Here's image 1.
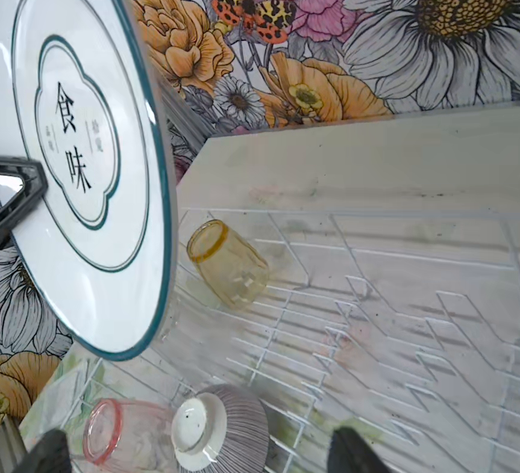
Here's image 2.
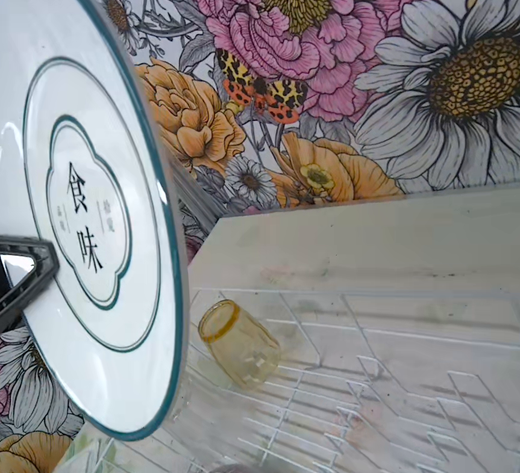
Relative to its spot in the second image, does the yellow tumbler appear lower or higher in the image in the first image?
higher
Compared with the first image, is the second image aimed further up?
yes
